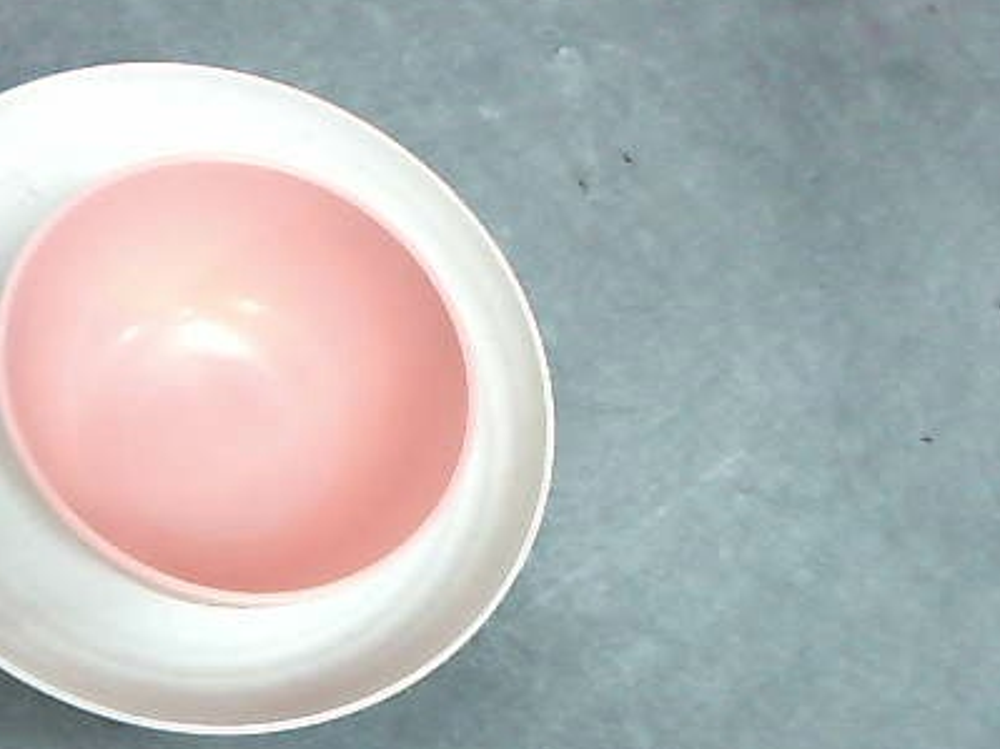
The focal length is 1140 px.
<question>If the fingers spread to 30 cm, is the bowl at (231,369) too wide for them?</question>
<answer>Nope.</answer>
<question>Which way must the bowl at (231,369) move to be centred horizontally in the photo, right or left?</question>
<answer>Right.</answer>
